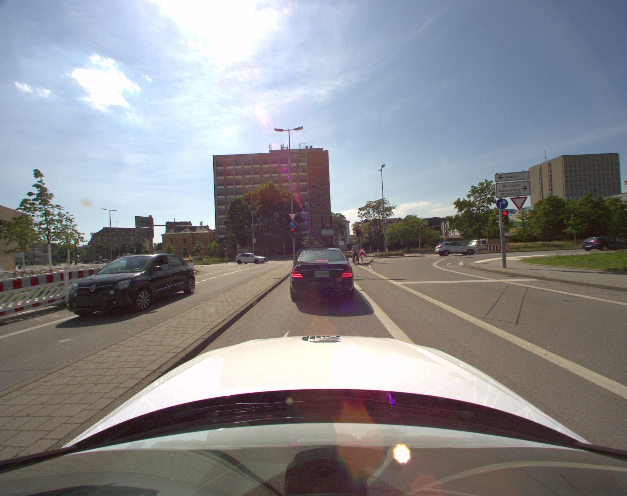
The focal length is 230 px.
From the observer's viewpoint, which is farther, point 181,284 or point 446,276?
point 446,276

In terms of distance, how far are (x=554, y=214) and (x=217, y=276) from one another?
230ft

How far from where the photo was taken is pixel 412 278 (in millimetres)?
11076

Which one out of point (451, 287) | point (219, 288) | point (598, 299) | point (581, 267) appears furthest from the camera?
point (581, 267)

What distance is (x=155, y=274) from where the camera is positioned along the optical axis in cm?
693

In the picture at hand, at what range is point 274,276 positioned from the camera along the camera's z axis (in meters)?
11.9

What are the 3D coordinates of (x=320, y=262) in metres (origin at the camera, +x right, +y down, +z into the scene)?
(0.08, 0.41, 6.20)

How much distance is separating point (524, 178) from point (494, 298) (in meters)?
10.1

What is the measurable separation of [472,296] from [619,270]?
8.20 meters

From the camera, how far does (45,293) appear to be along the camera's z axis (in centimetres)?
1109

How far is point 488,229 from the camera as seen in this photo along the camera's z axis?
4324 cm

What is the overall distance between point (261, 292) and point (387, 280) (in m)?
5.82

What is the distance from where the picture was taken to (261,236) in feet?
195

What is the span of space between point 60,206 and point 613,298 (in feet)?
71.9

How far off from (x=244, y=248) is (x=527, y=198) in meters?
73.5

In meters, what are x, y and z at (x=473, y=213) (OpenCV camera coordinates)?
(34.96, -7.22, 52.54)

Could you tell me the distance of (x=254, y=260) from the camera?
3048 cm

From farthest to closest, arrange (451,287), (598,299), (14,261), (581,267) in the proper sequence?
1. (14,261)
2. (581,267)
3. (451,287)
4. (598,299)

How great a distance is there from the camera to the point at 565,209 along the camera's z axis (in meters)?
52.5

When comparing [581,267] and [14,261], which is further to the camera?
[14,261]

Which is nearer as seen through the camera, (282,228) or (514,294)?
(514,294)

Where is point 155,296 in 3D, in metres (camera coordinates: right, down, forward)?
(-4.72, 1.44, 6.82)

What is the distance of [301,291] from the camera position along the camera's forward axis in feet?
20.8
